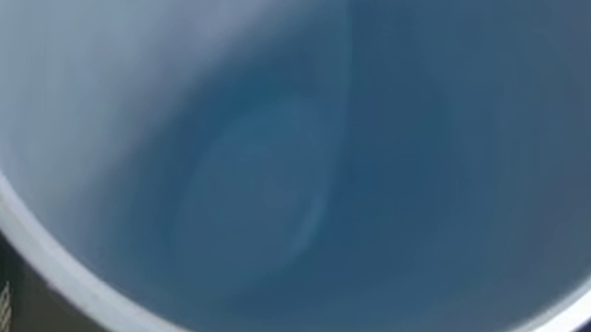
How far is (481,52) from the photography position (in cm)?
11.4

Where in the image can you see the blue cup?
(310, 32)

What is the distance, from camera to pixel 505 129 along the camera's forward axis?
0.108 metres

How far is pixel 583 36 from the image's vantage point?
9.7 cm

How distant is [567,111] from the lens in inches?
3.87
